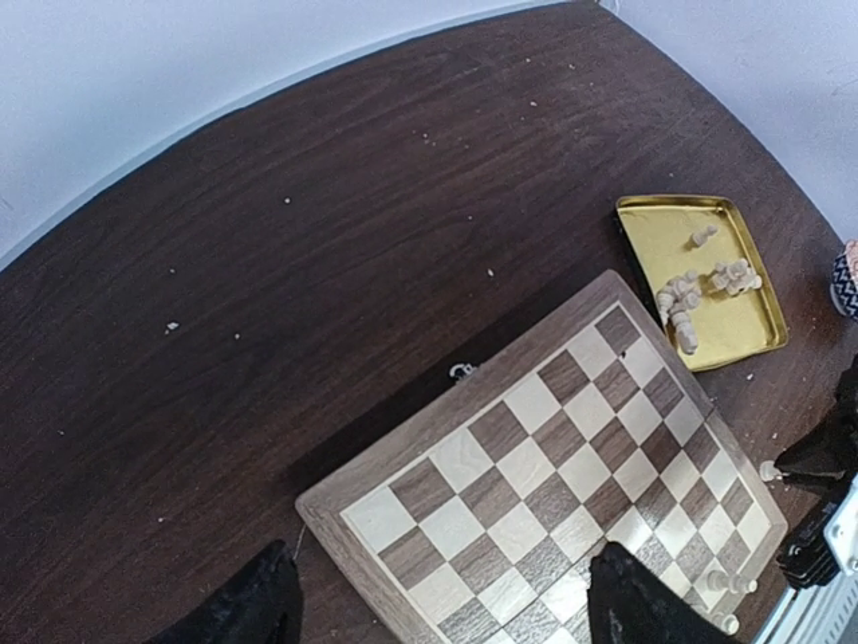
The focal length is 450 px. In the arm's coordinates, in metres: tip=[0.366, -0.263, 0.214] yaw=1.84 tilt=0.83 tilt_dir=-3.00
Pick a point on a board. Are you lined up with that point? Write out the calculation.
Board: pixel (582, 442)
Where the gripper would land if lowered straight down: (404, 535)
Error right in the picture ≈ 0.118 m
Error up in the picture ≈ 0.060 m
Picture right, in the arm's axes = (cos(yaw), sin(yaw)) = (cos(1.84), sin(1.84)) = (-0.266, 0.964)
Picture up, in the arm's axes = (-sin(yaw), cos(yaw)) = (-0.964, -0.266)
Move = error right × picture right + error up × picture up = 0.118 × (-0.266, 0.964) + 0.060 × (-0.964, -0.266) = (-0.089, 0.098) m
New position = tip + move = (0.366, -0.263) + (-0.089, 0.098) = (0.277, -0.165) m
Length of the move = √((-0.089)² + 0.098²) = 0.132 m
Lined up (within 0.02 m)? 0.132 ≥ 0.02, so no
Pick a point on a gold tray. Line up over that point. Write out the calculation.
Gold tray: pixel (738, 328)
Where the gripper would land if lowered straight down: (404, 535)
Error right in the picture ≈ 0.319 m
Error up in the picture ≈ 0.169 m
Picture right, in the arm's axes = (cos(yaw), sin(yaw)) = (cos(1.84), sin(1.84)) = (-0.266, 0.964)
Picture up, in the arm's axes = (-sin(yaw), cos(yaw)) = (-0.964, -0.266)
Move = error right × picture right + error up × picture up = 0.319 × (-0.266, 0.964) + 0.169 × (-0.964, -0.266) = (-0.248, 0.263) m
New position = tip + move = (0.366, -0.263) + (-0.248, 0.263) = (0.118, 0.000) m
Length of the move = √((-0.248)² + 0.263²) = 0.361 m
Lined up before moving (within 0.02 m)? 0.361 ≥ 0.02, so no
